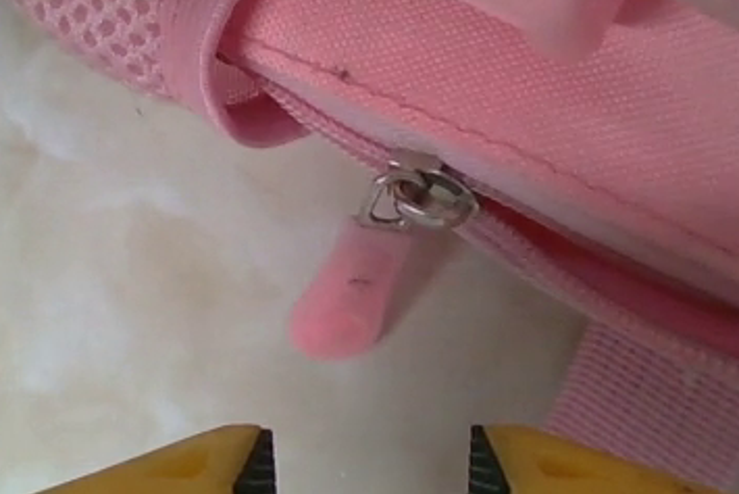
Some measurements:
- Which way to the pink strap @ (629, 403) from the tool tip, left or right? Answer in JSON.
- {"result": "right"}
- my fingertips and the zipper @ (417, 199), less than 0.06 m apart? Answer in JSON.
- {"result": true}
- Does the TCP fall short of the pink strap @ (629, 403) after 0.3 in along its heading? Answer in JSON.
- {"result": true}
